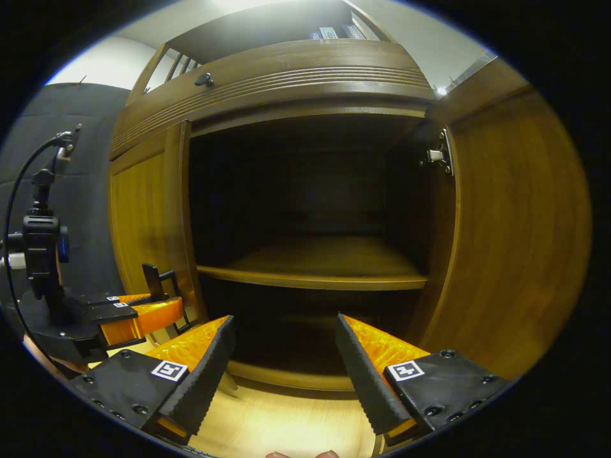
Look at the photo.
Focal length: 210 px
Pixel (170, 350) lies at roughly 0.073 meters from the camera.
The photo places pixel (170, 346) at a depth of 0.078 meters.
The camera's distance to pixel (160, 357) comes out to 0.064 meters.
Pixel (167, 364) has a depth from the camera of 0.054 meters.
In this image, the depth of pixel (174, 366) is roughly 0.055 meters.
